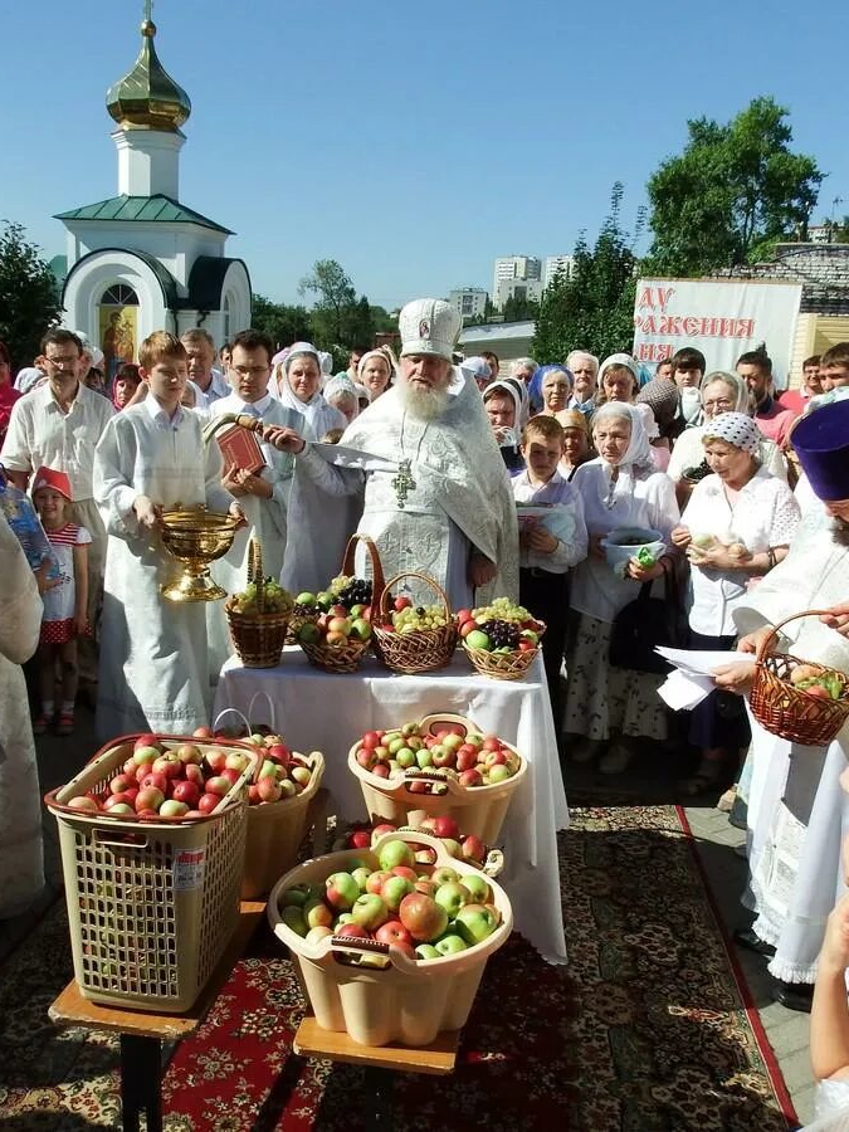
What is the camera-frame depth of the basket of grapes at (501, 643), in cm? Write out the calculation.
Edges: (457, 630), (545, 630)
Real size parallel to the image plane ≈ 31.6 cm
Apparent size = 545 - 457 = 88 px
Focal length ≈ 970 px
Depth = focal length × real size / apparent size = 970 × 31.6 / 88 = 348.3 cm
